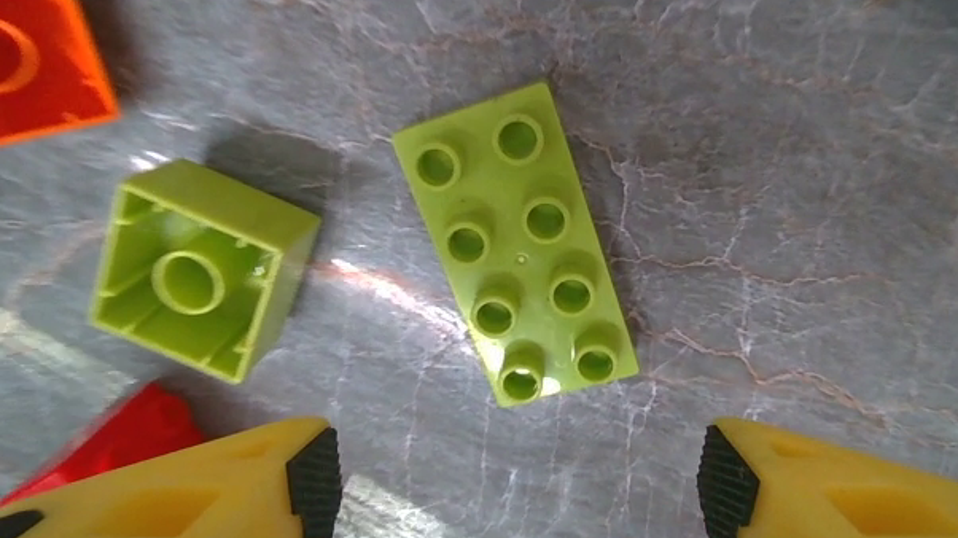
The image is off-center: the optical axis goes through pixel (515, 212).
Quick one: the upturned green square relative to the gripper fingertips, in cm, axes x right, y down, z forward?
Answer:
(-6.2, -2.4, 2.9)
